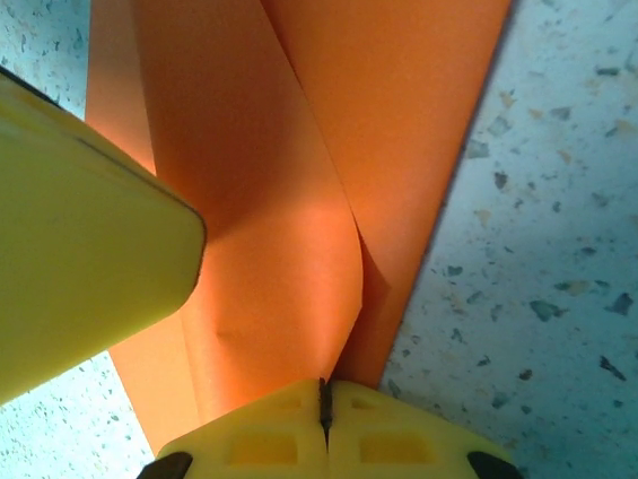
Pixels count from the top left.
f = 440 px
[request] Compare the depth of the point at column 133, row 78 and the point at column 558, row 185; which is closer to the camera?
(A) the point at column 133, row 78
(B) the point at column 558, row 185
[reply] (B)
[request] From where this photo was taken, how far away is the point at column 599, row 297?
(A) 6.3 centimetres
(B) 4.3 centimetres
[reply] (A)
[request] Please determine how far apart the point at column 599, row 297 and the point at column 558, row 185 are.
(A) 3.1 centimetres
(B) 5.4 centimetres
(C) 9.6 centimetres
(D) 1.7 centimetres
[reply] (D)
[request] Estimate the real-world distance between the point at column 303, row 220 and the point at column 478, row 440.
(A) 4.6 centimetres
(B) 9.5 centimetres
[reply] (A)
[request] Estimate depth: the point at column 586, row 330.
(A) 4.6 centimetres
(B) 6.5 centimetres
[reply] (B)
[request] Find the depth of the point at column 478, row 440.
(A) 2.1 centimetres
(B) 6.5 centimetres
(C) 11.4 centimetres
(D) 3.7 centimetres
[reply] (B)
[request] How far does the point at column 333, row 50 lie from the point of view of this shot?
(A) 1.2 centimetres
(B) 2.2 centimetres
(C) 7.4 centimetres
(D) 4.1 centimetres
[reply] (C)
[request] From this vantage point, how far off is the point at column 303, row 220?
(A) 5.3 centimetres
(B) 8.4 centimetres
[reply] (B)
